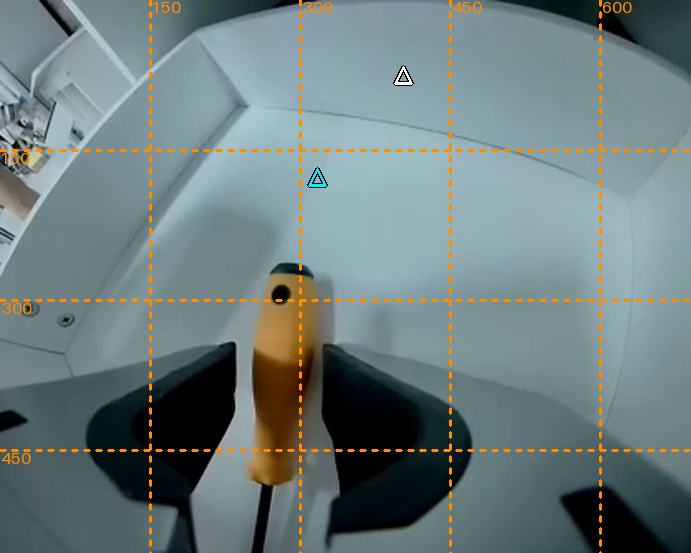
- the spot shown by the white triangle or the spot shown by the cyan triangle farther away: spot shown by the cyan triangle
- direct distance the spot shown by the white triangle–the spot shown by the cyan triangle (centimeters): 7.9
